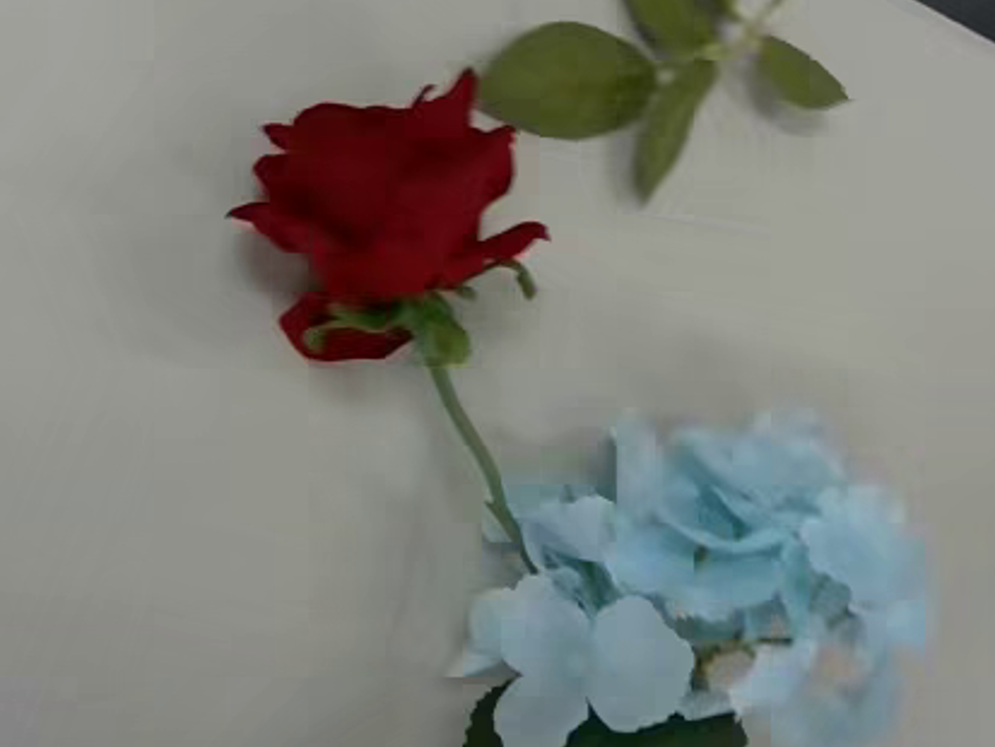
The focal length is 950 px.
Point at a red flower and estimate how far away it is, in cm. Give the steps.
Position in the image: (367, 206)
Opposite edges: (302, 252), (512, 156)
Size in the image = √((512 - 302)² + (252 - 156)²) = 231 px
Physical size ≈ 6.9 cm
Distance = focal length × physical size / size in the image = 950 × 6.9 / 231 = 28.4 cm
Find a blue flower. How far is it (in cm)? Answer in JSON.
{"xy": [627, 666], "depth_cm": 29.1}
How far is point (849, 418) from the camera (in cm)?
43.0
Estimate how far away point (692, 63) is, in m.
0.373
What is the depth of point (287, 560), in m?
0.314
